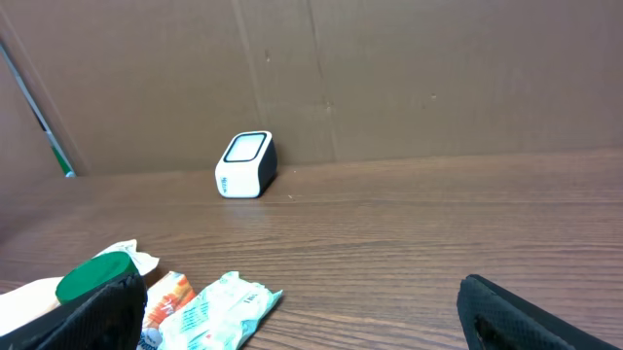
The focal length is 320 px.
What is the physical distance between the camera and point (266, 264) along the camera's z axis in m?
0.401

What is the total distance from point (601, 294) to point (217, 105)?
2.207ft

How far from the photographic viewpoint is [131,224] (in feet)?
1.878

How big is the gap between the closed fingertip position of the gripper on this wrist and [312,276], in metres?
0.286

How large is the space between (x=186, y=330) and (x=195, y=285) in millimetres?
110

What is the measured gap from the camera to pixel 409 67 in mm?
546

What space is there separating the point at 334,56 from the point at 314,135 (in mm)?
161

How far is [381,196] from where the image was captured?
50.4 cm

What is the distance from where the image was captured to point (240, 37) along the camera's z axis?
610mm

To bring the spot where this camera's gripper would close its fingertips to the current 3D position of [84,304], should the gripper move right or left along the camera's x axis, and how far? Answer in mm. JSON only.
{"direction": "left", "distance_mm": 51}

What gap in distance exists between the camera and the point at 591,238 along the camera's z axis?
0.341 meters

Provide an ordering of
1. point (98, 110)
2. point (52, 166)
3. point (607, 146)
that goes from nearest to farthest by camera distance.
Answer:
point (607, 146) → point (98, 110) → point (52, 166)

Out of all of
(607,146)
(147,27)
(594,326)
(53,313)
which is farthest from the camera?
(147,27)

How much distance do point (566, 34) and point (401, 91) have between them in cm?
24.5

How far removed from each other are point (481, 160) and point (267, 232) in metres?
0.390

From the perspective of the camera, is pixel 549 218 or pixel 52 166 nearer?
pixel 549 218

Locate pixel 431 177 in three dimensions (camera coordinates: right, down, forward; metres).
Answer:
(0.207, 0.007, 0.529)

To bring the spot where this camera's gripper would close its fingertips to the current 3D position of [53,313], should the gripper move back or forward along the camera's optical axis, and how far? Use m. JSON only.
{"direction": "back", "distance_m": 0.027}

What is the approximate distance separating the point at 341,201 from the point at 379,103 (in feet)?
0.680

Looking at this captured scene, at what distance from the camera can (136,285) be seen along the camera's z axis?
0.298 ft

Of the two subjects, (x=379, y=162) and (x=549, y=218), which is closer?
(x=549, y=218)

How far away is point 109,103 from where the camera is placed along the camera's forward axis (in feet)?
2.622

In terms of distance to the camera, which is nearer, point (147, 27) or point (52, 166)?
point (147, 27)

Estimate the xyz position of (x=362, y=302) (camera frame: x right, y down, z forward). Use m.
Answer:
(0.055, 0.132, 0.320)

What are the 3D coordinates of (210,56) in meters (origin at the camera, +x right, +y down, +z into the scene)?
(-0.202, -0.241, 0.649)

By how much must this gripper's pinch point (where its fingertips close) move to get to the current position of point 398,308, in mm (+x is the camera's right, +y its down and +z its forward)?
(88, 97, 211)

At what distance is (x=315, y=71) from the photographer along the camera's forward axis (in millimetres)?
597
